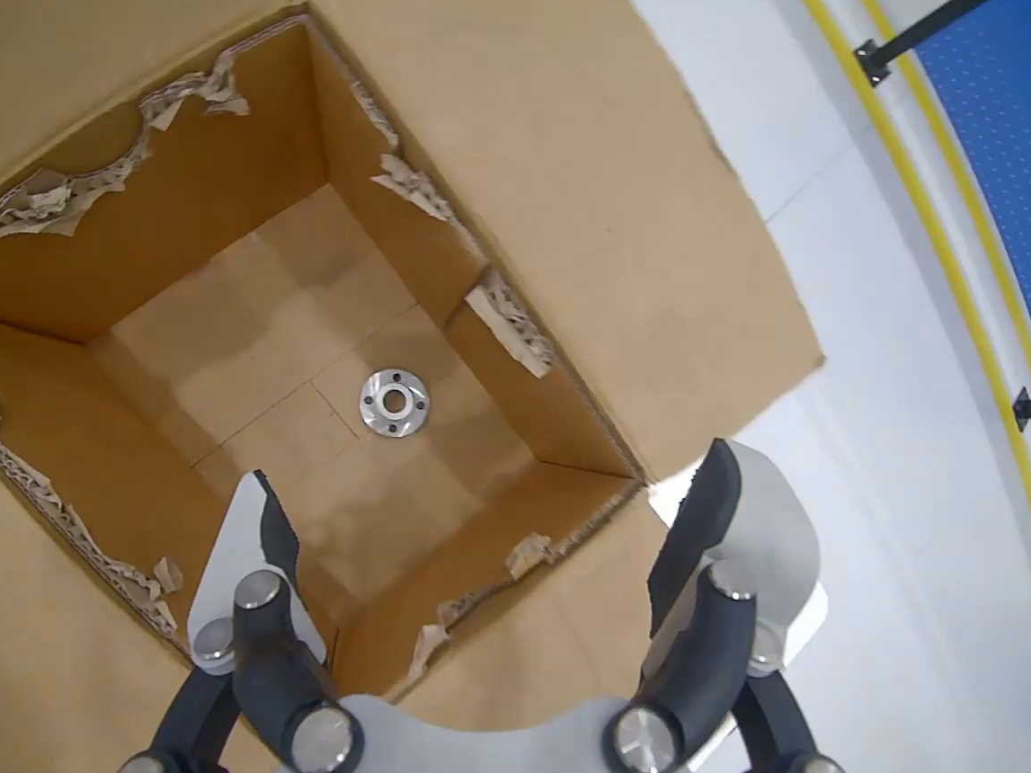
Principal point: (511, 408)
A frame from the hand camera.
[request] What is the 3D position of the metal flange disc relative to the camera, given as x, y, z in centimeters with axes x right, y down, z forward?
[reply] (-9.2, -1.6, 35.4)
